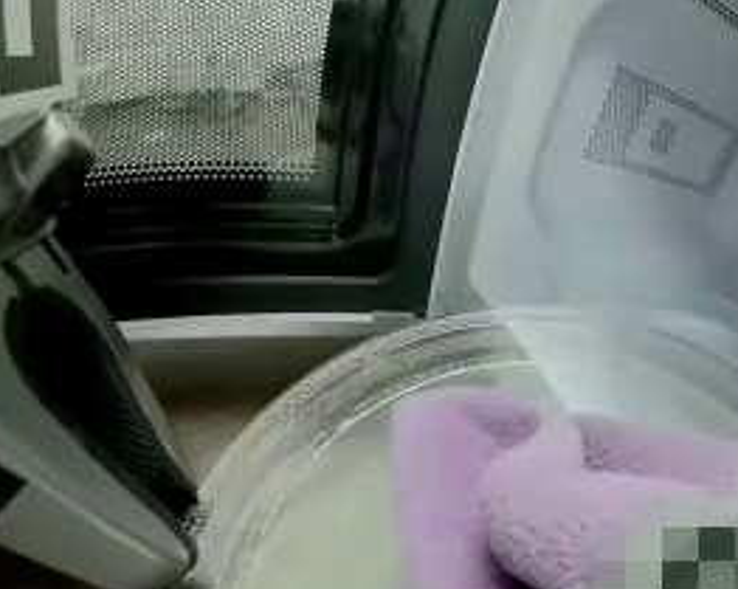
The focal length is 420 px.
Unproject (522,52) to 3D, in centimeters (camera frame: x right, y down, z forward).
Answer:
(5.4, -10.4, 17.2)

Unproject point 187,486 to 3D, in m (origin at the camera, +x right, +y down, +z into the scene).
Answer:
(-0.069, 0.063, 0.152)

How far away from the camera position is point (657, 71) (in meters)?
0.206

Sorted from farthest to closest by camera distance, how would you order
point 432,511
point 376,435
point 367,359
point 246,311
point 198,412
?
point 246,311, point 198,412, point 367,359, point 376,435, point 432,511

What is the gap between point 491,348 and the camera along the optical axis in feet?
0.583

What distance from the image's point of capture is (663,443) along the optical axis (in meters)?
0.078

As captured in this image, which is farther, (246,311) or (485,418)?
(246,311)

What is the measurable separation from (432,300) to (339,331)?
0.053m

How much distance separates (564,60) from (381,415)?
168 mm

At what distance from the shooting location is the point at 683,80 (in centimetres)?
20.9

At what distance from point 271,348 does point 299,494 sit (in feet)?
0.345

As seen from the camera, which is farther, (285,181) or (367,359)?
(285,181)

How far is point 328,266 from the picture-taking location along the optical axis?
23.1 cm

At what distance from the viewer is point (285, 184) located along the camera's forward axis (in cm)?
22.1

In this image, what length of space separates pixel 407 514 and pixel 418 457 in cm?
1.5

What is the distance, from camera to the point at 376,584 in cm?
12.6

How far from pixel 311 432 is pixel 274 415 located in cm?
1.7

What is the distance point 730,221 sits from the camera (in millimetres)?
264

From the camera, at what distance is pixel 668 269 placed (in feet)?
0.880

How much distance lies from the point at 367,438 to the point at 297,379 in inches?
2.88

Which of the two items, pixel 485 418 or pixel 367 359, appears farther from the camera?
pixel 367 359

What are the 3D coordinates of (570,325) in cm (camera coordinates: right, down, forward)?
(8.9, 1.1, 18.1)

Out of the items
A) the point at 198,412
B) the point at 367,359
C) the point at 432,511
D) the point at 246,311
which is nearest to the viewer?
the point at 432,511
